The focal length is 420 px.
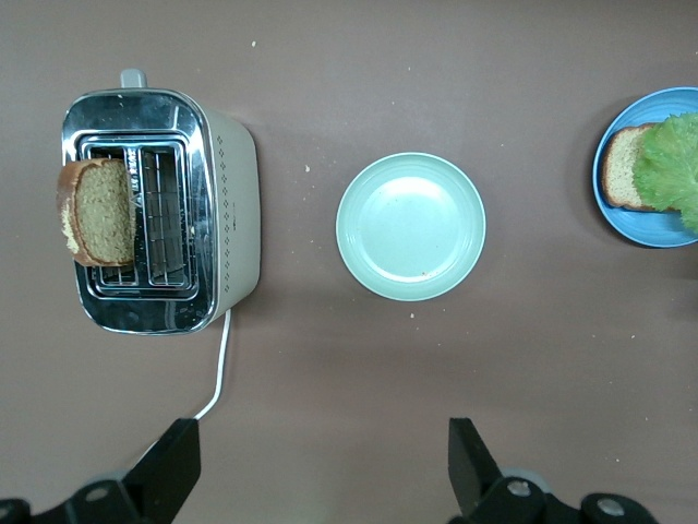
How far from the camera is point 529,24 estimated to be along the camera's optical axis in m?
0.540

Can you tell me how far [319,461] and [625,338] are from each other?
488 millimetres

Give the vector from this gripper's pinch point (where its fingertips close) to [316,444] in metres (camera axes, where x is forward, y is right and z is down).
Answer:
(0.487, -0.045, 0.213)

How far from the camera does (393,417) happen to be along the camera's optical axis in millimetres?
637

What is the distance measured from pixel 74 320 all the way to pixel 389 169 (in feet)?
1.726

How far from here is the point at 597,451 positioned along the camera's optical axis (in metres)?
0.626

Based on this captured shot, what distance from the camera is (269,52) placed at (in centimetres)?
56.4

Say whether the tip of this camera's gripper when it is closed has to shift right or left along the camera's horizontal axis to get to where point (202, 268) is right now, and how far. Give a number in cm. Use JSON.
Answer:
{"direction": "left", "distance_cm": 14.3}

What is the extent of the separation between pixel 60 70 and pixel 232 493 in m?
0.679

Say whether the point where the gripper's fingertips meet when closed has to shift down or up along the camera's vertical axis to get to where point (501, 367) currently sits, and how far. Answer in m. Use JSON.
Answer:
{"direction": "down", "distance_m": 0.084}

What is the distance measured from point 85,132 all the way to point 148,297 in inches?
6.79

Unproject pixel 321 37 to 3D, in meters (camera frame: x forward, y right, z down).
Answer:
(0.557, -0.042, -0.304)

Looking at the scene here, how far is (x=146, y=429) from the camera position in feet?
2.181

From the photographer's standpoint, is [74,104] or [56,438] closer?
[74,104]

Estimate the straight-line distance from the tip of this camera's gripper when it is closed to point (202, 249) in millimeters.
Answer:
309

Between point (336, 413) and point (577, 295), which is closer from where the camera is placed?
point (577, 295)

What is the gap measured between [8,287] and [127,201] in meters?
0.364

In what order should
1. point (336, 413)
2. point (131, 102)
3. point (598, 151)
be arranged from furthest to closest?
point (336, 413), point (598, 151), point (131, 102)

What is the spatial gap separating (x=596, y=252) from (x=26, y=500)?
3.197 ft

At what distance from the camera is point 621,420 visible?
61.7cm

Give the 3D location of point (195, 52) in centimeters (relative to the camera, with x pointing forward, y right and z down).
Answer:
(56.9, -21.3, -29.0)

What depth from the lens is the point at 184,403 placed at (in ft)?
2.143

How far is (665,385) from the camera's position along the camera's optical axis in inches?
23.79

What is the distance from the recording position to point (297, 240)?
1.974 ft

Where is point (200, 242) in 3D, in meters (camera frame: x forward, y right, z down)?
(0.425, -0.154, -0.024)

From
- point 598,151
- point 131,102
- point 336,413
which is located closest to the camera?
point 131,102

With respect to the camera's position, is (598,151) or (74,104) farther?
(598,151)
